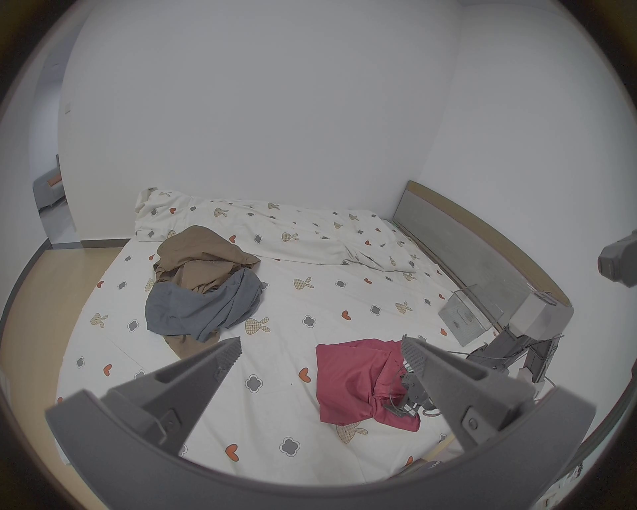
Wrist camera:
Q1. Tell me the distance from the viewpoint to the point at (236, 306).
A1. Estimated at 47.9 centimetres.

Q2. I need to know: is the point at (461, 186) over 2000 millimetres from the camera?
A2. no

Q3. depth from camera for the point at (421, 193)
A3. Somewhere near 127.5 centimetres.

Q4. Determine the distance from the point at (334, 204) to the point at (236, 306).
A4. Around 106.5 centimetres, point to point.

